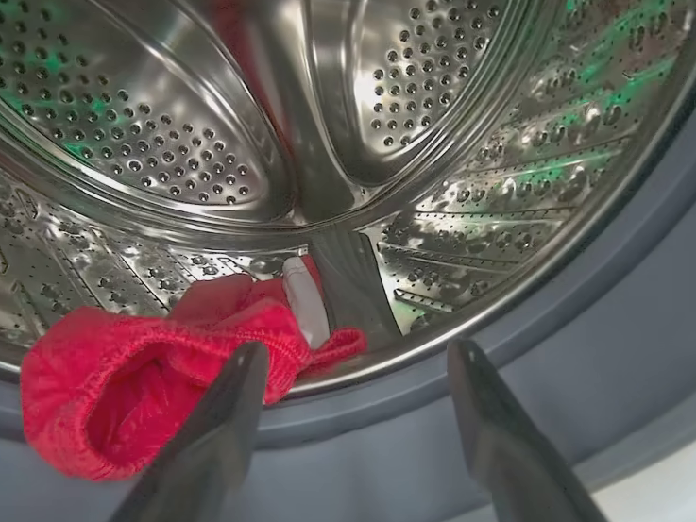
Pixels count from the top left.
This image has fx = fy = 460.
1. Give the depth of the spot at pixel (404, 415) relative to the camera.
Approximately 0.207 metres
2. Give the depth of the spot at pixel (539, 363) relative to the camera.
Approximately 0.180 metres
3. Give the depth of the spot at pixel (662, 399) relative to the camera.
Approximately 0.138 metres
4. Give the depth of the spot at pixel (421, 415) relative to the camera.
Approximately 0.204 metres
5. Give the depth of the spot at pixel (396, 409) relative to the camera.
Approximately 0.207 metres
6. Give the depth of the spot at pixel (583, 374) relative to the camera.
Approximately 0.163 metres
